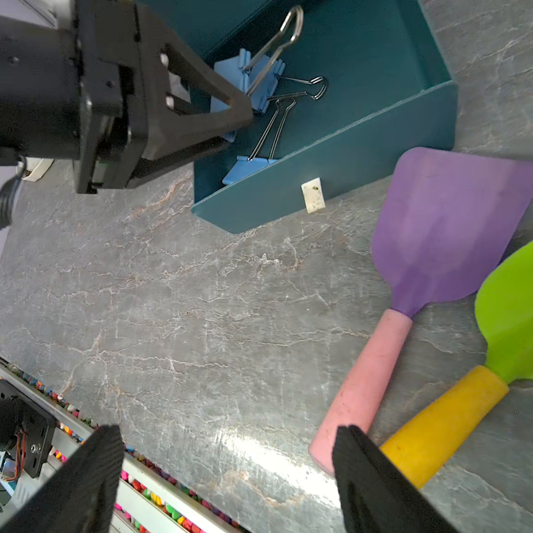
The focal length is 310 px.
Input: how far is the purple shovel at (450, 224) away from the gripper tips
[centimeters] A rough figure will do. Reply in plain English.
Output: It's 19 centimeters.
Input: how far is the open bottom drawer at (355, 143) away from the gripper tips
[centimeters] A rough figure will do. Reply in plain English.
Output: It's 18 centimeters.
